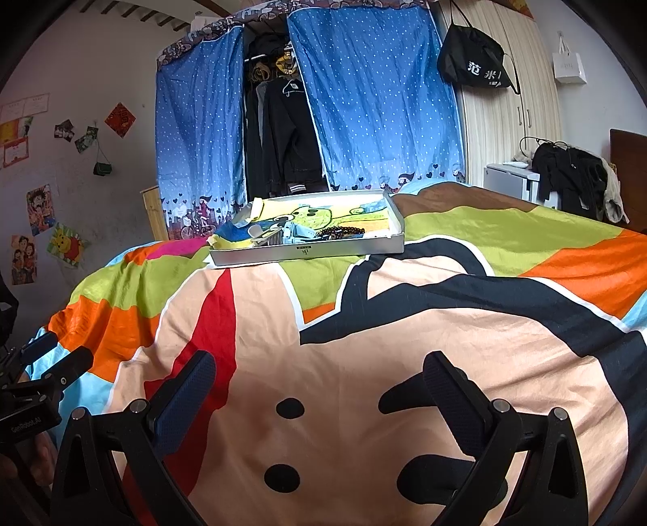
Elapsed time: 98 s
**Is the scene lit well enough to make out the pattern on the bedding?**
Yes, the light is bright enough to see the bedding's colours and shapes clearly.

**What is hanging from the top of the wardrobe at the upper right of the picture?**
It is a black bag with white writing on it.

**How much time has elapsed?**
98 seconds

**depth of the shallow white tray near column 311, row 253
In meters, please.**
0.409 m

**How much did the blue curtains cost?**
Can't tell from the photo.

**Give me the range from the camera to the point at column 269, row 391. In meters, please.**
0.267 m

